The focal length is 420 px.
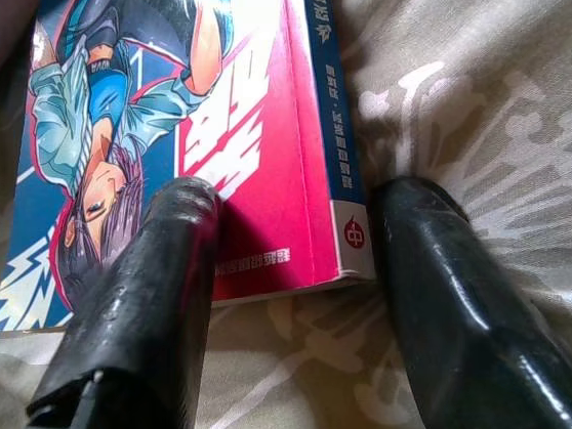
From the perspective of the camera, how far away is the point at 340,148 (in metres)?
0.090

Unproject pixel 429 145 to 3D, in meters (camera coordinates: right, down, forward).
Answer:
(0.032, -0.015, 0.090)

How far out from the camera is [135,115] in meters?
0.137

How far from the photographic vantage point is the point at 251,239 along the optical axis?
9.7 cm

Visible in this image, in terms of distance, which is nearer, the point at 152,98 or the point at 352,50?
the point at 352,50

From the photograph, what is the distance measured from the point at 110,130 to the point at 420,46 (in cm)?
10.8

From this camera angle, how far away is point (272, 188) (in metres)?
0.096

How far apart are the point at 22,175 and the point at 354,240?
6.34 inches

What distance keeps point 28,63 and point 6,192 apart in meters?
0.065

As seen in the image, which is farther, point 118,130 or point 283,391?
point 118,130

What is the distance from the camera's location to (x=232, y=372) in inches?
4.36

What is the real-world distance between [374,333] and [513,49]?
0.067 m

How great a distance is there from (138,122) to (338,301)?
88mm

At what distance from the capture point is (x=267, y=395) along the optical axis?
4.14 inches

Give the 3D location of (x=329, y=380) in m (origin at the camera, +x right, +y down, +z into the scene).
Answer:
(0.010, 0.040, 0.099)

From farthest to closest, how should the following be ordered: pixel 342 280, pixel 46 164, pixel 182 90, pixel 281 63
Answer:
1. pixel 46 164
2. pixel 182 90
3. pixel 281 63
4. pixel 342 280

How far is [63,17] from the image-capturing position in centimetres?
18.0

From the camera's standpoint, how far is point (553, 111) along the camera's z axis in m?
0.079

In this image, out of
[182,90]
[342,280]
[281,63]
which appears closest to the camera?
[342,280]

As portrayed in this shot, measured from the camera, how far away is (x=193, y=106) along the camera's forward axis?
0.394 feet

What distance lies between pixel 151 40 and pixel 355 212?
0.099 meters

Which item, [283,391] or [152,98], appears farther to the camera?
[152,98]

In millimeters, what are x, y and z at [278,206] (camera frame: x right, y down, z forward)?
(-2, -2, 93)
